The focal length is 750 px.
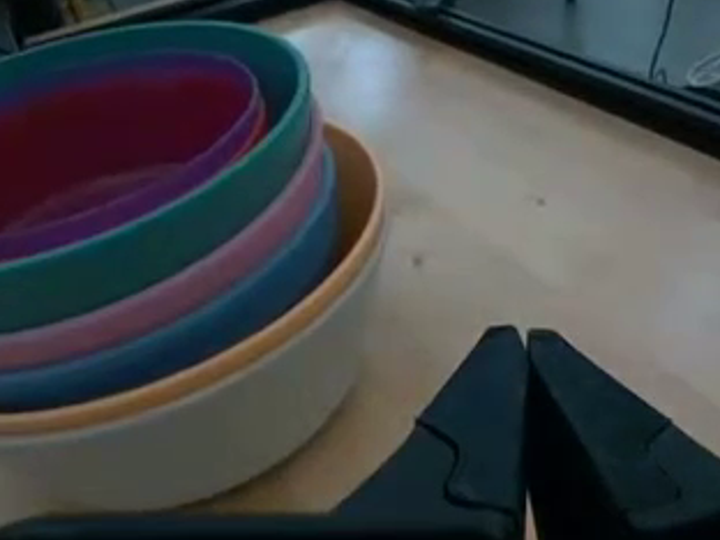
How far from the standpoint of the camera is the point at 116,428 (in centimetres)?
20.9

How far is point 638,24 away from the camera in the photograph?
2506 mm

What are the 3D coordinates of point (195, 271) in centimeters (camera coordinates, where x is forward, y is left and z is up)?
(20.7, 4.4, 0.0)

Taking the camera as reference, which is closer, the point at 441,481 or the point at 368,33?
the point at 441,481

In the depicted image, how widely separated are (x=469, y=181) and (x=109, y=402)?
0.239 metres

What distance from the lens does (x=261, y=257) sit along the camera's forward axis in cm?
22.2

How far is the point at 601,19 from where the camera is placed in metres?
2.613

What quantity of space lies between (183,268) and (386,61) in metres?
0.394

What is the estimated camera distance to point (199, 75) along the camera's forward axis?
0.281m

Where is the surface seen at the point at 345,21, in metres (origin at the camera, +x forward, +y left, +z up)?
(0.658, 0.012, 0.221)

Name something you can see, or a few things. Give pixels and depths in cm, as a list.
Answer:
- smaller bowls (42, 165): 29.6 cm

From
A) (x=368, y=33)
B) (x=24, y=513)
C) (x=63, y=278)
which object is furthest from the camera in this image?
(x=368, y=33)

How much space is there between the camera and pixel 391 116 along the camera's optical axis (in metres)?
0.477

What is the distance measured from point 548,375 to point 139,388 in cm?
14.9

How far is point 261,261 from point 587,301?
0.143 metres

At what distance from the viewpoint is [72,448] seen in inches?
8.45

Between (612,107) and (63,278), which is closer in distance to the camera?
(63,278)

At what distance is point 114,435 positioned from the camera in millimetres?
211
